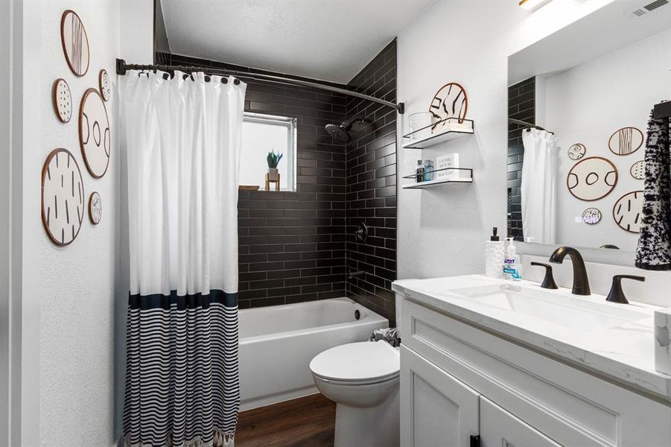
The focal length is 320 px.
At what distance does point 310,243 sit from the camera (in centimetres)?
310

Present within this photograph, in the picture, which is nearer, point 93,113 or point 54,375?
point 54,375

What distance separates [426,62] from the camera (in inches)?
81.4

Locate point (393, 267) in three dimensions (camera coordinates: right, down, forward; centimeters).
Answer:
(43, 33, 242)

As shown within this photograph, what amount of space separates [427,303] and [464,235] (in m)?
0.73

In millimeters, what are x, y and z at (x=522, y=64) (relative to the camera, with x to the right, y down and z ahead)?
(829, -705, 1438)

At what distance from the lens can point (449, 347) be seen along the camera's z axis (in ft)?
3.52

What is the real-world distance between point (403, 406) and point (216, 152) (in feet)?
4.94

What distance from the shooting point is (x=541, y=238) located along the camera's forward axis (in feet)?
4.51

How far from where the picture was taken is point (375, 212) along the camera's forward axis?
8.83 feet

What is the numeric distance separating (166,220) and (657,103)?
2010 millimetres

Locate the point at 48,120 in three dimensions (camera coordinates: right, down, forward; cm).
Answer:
(-80, -29, 90)

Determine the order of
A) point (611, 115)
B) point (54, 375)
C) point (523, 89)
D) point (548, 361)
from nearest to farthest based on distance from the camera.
point (548, 361), point (54, 375), point (611, 115), point (523, 89)

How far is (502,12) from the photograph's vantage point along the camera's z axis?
1533mm

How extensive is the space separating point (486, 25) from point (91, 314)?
221 centimetres

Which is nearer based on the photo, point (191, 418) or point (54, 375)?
point (54, 375)

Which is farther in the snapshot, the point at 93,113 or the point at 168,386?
the point at 168,386

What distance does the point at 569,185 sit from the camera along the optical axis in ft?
4.17

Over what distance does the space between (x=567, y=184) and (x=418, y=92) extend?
1.18m

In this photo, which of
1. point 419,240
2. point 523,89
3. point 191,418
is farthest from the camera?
point 419,240

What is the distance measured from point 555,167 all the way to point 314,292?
2.29m

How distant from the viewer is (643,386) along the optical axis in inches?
22.7

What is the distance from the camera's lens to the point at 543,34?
1.34 meters
